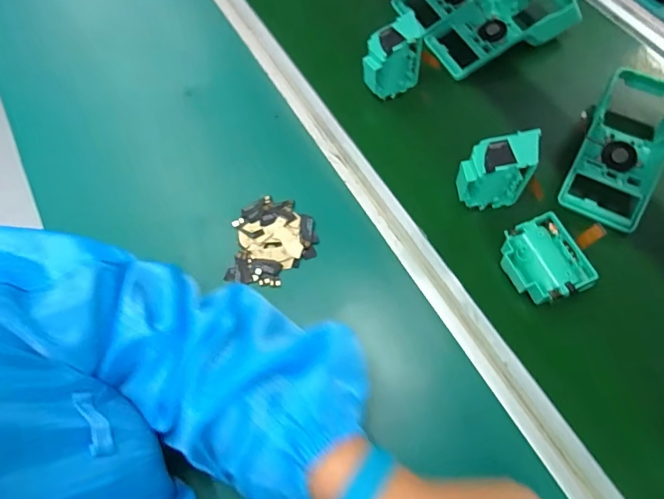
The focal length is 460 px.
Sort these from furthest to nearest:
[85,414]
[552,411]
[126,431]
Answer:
[552,411] → [126,431] → [85,414]

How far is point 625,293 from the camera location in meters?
0.428

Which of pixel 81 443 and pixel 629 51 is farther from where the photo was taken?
pixel 629 51

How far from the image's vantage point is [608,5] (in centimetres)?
58.0

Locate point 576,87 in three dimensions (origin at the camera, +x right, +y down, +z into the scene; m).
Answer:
(0.290, -0.192, 0.519)

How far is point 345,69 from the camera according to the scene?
70.9 centimetres

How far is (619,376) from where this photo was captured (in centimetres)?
41.5

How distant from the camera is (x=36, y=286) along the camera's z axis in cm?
27.1

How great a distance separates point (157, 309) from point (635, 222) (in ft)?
1.458

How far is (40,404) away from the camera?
24.3 cm

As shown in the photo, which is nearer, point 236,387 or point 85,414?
point 85,414

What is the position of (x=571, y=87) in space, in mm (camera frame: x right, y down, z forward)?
(284, -193, 520)

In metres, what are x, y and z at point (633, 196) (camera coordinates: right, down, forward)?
(0.307, -0.054, 0.446)

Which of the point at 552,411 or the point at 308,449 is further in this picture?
the point at 552,411

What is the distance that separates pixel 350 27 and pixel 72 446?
650mm

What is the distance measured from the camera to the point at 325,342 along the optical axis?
326 millimetres

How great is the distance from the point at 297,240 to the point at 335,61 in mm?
384

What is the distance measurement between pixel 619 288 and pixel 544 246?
0.311ft

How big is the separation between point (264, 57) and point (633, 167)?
448mm

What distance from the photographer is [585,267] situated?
40.0cm

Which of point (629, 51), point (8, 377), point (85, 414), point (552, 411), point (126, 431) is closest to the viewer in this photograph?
point (8, 377)

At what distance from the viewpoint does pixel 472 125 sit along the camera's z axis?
0.522 m

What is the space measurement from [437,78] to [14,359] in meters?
0.498
